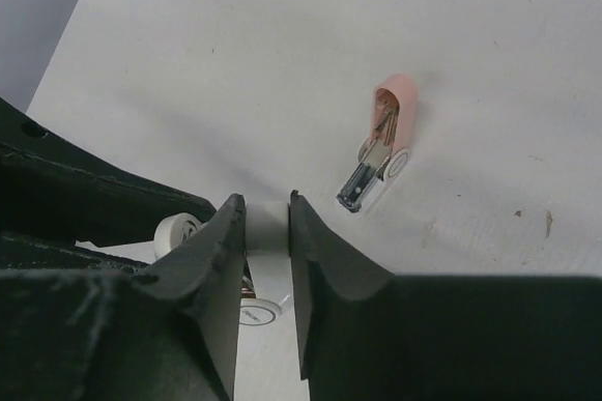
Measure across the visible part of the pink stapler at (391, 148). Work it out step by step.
Actual span ≈ 3.0 cm
Edges: (366, 139), (408, 154)
Span in the image = √((408 - 366)² + (154 - 139)²) = 45 px
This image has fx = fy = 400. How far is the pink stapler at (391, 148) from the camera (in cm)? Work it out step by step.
Distance = focal length × actual span / span in the image = 400 × 3.0 / 45 = 26.7 cm
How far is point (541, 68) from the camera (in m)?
0.259
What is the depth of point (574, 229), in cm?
23.2
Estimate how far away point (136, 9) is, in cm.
49.5
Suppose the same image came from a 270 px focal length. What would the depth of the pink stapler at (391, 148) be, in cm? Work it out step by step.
Distance = focal length × actual span / span in the image = 270 × 3.0 / 45 = 18.0 cm
